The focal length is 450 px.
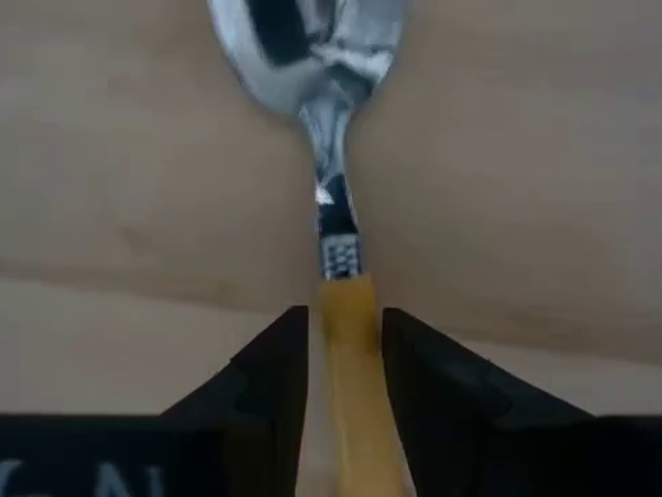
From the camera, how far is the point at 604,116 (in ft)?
0.346

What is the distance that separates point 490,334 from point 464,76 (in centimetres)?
6.4

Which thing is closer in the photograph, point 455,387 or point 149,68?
point 455,387

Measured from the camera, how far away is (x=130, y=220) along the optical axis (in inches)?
4.44

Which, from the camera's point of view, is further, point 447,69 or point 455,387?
point 447,69

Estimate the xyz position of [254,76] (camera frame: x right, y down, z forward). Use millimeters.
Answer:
(-18, -40, 102)

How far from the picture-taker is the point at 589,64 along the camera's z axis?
0.103m

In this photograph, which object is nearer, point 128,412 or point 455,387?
point 455,387

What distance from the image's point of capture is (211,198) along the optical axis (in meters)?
0.111

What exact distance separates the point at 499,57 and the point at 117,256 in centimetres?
10.5

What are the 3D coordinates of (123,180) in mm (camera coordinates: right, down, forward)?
(-53, -17, 111)

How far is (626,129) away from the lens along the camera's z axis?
0.347 ft

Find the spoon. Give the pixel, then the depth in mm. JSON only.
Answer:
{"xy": [327, 82], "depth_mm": 102}

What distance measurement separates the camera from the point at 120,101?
10.7 cm

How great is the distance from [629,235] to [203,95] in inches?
4.26

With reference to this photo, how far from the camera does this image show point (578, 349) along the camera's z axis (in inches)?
4.57

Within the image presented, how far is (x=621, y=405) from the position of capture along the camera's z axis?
0.119 meters

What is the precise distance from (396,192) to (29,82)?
95mm
